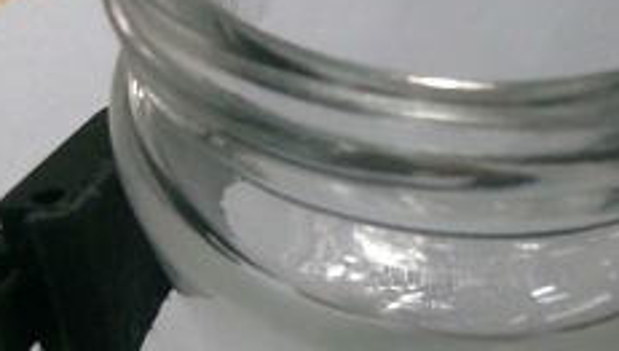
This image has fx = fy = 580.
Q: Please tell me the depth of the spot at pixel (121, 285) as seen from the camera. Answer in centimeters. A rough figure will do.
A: 9
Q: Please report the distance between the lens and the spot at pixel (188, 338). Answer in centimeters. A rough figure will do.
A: 19
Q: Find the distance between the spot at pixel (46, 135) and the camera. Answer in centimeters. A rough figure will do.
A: 25
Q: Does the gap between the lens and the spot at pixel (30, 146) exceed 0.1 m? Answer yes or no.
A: Yes.
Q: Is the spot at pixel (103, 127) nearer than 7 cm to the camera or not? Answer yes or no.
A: No.
